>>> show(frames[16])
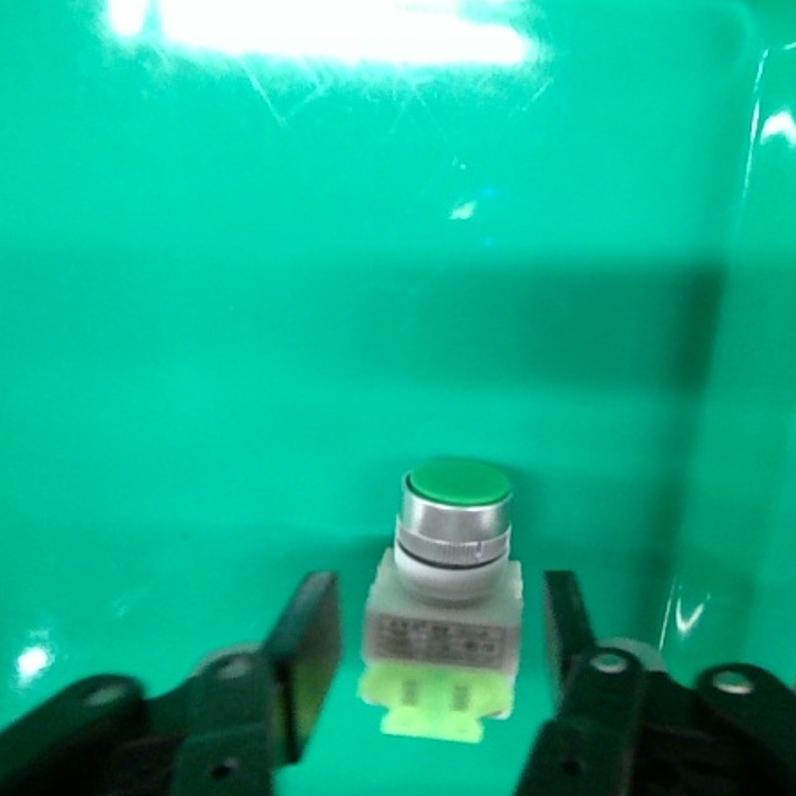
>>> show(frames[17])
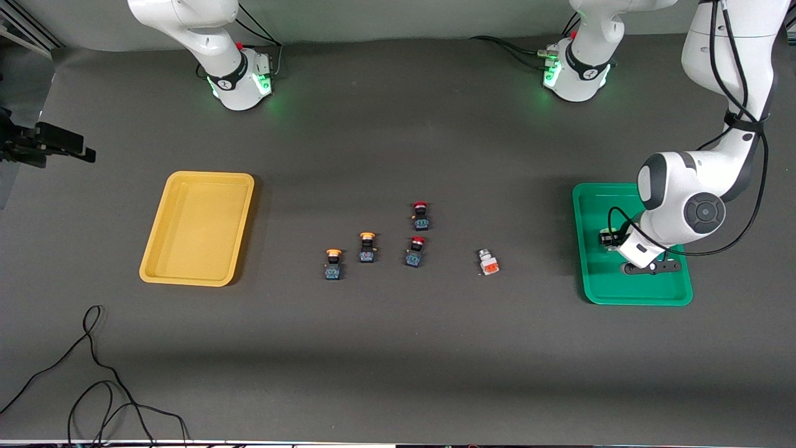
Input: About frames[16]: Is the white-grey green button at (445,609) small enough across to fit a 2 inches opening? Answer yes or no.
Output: yes
